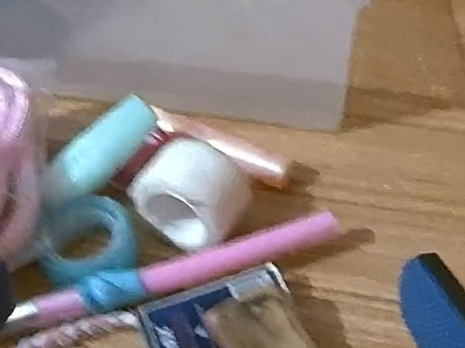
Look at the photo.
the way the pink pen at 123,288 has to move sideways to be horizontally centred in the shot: right.
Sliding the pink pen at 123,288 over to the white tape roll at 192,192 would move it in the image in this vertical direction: up.
